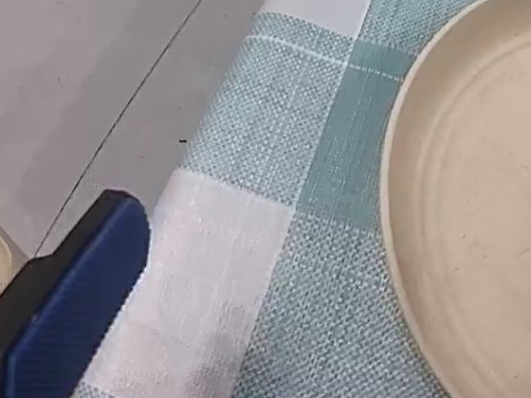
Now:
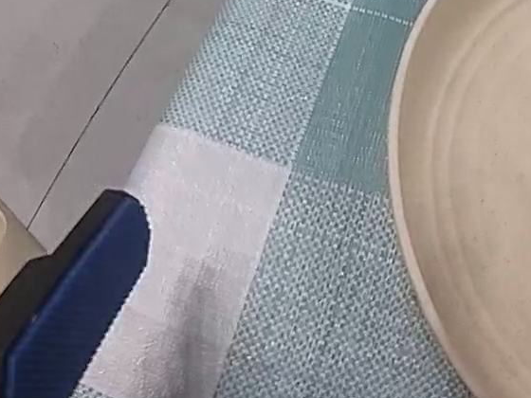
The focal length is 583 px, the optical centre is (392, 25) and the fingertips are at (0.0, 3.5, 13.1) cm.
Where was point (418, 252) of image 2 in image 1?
[407, 281]
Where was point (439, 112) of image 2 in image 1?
[426, 157]
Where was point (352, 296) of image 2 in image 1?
[349, 318]
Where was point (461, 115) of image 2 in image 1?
[446, 159]
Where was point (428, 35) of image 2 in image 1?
[416, 88]
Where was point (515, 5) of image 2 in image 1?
[497, 60]
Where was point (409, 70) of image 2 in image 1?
[399, 120]
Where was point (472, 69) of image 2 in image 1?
[457, 118]
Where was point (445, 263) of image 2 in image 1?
[431, 290]
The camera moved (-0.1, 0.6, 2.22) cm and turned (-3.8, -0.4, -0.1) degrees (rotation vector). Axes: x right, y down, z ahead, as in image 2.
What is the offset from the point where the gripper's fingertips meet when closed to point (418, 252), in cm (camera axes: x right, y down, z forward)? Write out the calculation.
Same point in image 1: (407, 281)
Lens distortion: too large to triangulate
Depth ≈ 12.6 cm
Right of the camera ≈ 0.6 cm
Down from the camera ≈ 5.2 cm
Offset = (right, down, depth) − fingertips = (0.6, 5.2, 12.6) − (0.0, 3.5, 13.1) = (0.6, 1.7, -0.5) cm
Between the fingers? maybe
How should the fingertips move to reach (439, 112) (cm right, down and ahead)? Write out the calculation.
Same point in image 1: (426, 157)
Lens distortion: too large to triangulate
Depth ≈ 16.2 cm
Right of the camera = (x − centre x) × depth / focal length = (439 − 392) × 16.2 / 583 = 1.3 cm
Down from the camera = (y − centre y) × depth / focal length = (112 − 25) × 16.2 / 583 = 2.4 cm
Offset = (right, down, depth) − fingertips = (1.3, 2.4, 16.2) − (0.0, 3.5, 13.1) = (1.3, -1.1, 3.1) cm
Between the fingers? no
